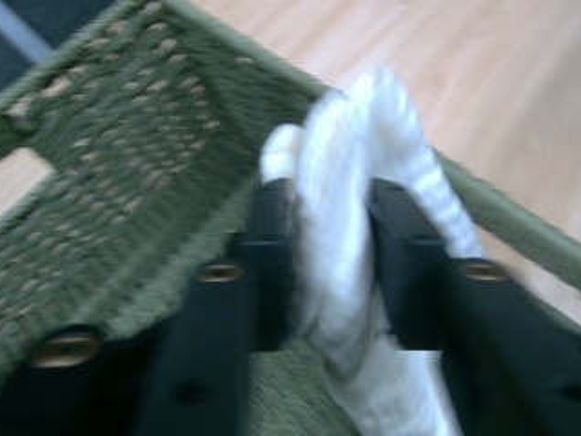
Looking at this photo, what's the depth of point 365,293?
around 9.3 cm

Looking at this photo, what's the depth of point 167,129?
around 23.0 cm

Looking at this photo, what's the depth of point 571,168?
around 24.3 cm

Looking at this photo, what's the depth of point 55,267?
around 23.0 cm

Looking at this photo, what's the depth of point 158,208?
around 25.6 cm

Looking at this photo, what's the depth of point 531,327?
around 5.9 cm

